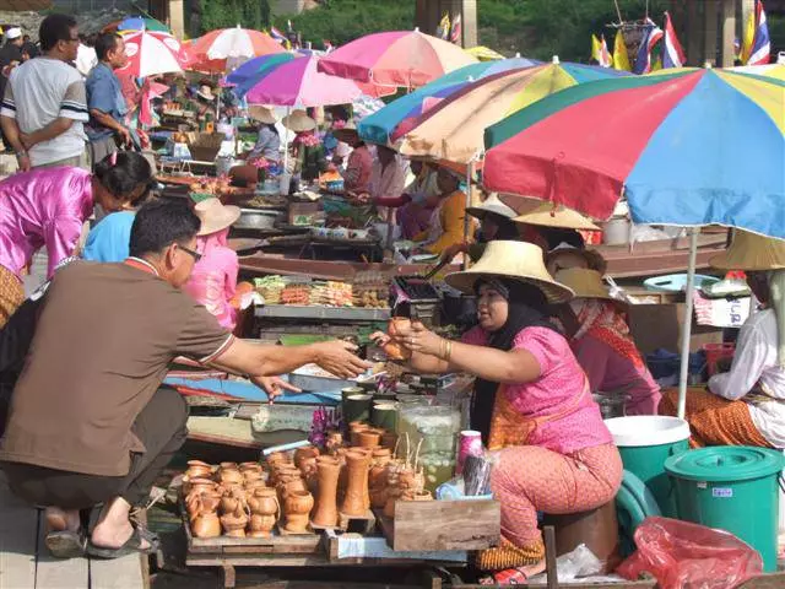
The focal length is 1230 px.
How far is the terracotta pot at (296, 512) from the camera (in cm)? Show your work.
Edges: (301, 489), (294, 534)
Actual span ~ 16.3 cm
Span in pixels = sqrt((301 - 294)**2 + (534 - 489)**2) = 46 px
Depth = focal length * actual span / span in pixels = 1230 * 16.3 / 46 = 435.8 cm
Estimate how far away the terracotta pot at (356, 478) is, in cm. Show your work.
Edges: (359, 448), (354, 517)
Actual span ~ 25.6 cm
Span in pixels = sqrt((359 - 354)**2 + (517 - 448)**2) = 69 px
Depth = focal length * actual span / span in pixels = 1230 * 25.6 / 69 = 456.3 cm
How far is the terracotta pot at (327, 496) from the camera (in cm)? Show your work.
Edges: (329, 456), (323, 529)
Actual span ~ 27.0 cm
Span in pixels = sqrt((329 - 323)**2 + (529 - 456)**2) = 73 px
Depth = focal length * actual span / span in pixels = 1230 * 27.0 / 73 = 454.9 cm
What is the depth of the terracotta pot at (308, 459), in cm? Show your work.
Edges: (306, 445), (306, 469)
Actual span ~ 9.7 cm
Span in pixels = 469 - 445 = 24 px
Depth = focal length * actual span / span in pixels = 1230 * 9.7 / 24 = 497.1 cm
